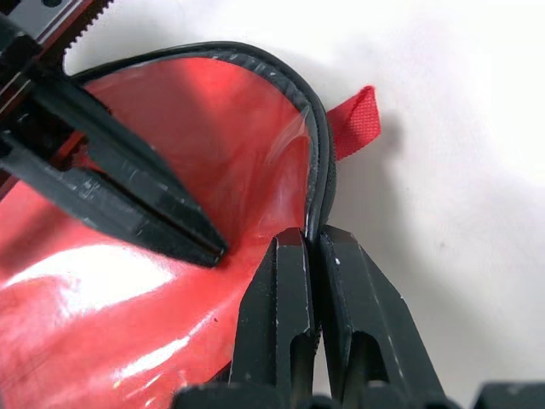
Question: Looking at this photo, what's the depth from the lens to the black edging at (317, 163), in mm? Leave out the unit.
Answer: 102

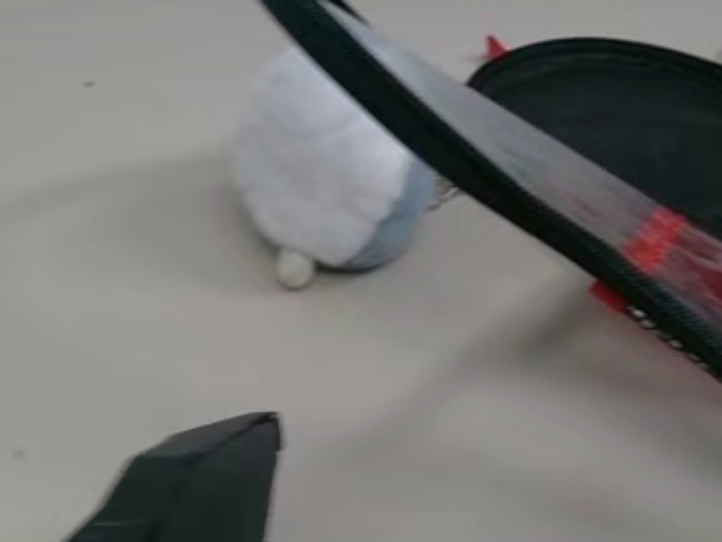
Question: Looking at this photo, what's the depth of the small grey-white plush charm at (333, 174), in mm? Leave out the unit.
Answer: 220

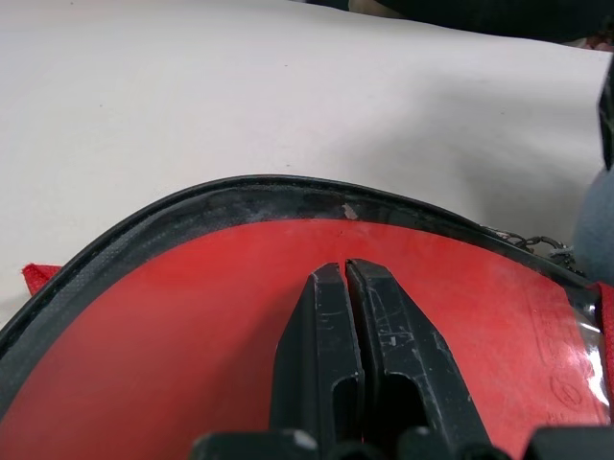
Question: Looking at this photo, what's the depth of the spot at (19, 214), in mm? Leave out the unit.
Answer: 140

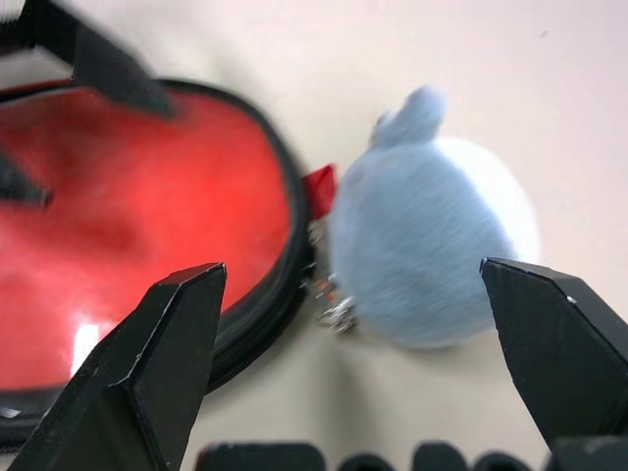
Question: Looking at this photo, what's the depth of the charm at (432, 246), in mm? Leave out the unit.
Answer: 120

